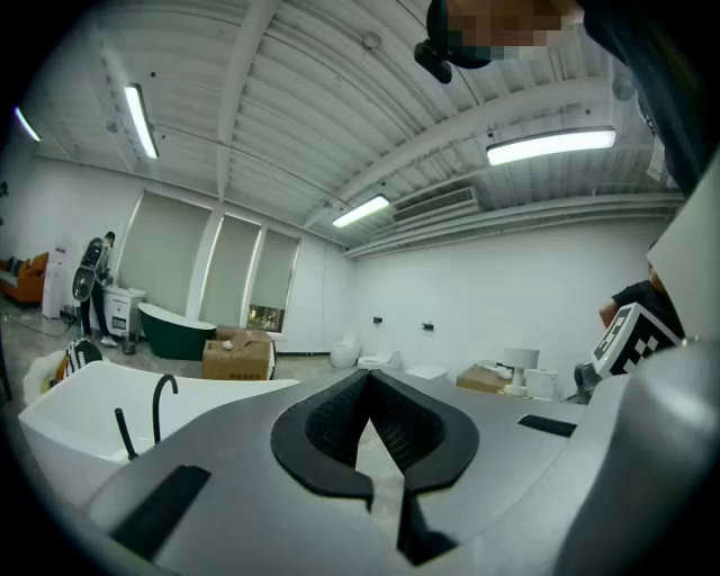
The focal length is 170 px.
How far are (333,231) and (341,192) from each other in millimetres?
1460

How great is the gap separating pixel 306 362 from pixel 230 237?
2.789m

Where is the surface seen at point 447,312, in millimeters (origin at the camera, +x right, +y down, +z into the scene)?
(1280, 374, 2419)

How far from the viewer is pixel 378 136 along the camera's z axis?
55.07 inches

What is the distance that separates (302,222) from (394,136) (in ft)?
7.893

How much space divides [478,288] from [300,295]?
10.574 ft

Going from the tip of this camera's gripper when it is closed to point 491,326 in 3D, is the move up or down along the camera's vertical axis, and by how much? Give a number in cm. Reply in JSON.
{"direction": "down", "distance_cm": 46.8}

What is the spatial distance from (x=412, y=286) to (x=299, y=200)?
2.498 metres

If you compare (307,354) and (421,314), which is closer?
(421,314)

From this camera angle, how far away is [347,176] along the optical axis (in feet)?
6.655

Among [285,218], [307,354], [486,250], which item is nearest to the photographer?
[486,250]

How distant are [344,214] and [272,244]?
1705 mm

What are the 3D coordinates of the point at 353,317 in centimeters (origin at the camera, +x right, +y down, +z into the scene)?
(-21.5, 70.7, 392.6)

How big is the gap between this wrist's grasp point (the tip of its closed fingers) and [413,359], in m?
2.912

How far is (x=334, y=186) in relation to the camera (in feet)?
7.370

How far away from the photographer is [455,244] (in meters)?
2.516

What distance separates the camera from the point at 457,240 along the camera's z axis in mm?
2412

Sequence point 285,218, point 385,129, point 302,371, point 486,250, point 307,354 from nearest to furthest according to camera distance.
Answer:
point 385,129 → point 486,250 → point 302,371 → point 285,218 → point 307,354

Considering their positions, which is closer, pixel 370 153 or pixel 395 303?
pixel 370 153

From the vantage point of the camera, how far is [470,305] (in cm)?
217.8

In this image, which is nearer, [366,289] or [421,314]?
[421,314]

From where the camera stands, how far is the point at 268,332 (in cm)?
304.4

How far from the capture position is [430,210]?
214.1 cm

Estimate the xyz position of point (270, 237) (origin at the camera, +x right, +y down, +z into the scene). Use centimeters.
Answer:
(-187.4, -101.1, 312.9)

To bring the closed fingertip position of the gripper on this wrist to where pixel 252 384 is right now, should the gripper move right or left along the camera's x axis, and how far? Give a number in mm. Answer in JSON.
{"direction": "left", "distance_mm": 752}

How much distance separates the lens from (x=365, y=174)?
1.829 meters

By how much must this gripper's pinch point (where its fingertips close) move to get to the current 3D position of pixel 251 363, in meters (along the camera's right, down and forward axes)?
(-1.245, 0.795, 1.486)
